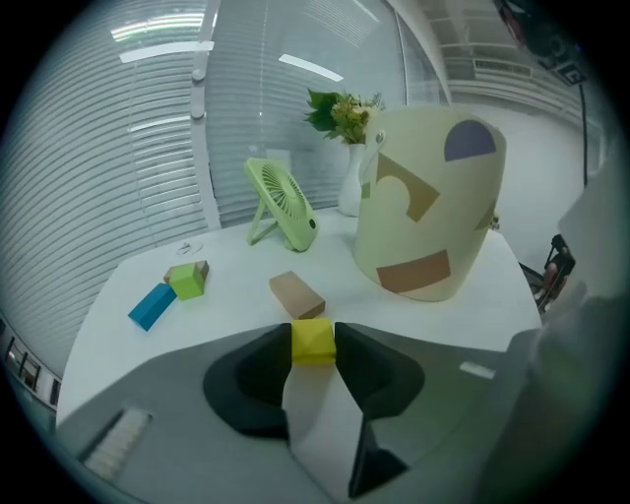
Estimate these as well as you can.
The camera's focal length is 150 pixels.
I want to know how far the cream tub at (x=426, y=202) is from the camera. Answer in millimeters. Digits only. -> 106
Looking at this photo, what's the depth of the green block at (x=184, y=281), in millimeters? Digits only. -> 131
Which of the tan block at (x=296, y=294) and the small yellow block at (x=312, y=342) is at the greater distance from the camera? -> tan block
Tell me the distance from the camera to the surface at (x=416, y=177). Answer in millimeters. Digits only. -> 105
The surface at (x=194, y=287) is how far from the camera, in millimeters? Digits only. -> 140
